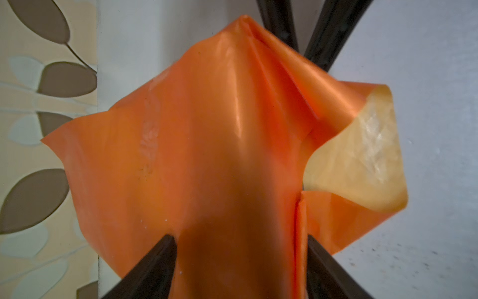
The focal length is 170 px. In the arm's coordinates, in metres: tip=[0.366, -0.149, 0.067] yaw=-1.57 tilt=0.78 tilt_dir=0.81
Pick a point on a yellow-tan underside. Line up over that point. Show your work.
Yellow-tan underside: pixel (362, 160)
Where the gripper would land: (237, 245)
Gap right in the picture ≈ 0.060 m
Gap up in the picture ≈ 0.044 m
Picture right, in the arm's axes = (cos(yaw), sin(yaw)) = (cos(-1.57), sin(-1.57)) = (0.001, -1.000)
Picture up, in the arm's axes = (-sin(yaw), cos(yaw)) = (1.000, 0.001)
Move = gap right · picture right + gap up · picture up = 0.060 · (0.001, -1.000) + 0.044 · (1.000, 0.001) = (0.044, -0.060) m
New position = tip + move = (0.366, -0.149) + (0.044, -0.060) = (0.410, -0.209) m
Distance to move = √(0.044² + (-0.060)²) = 0.074 m
Lined up before moving (within 0.02 m)? 0.074 ≥ 0.02, so no
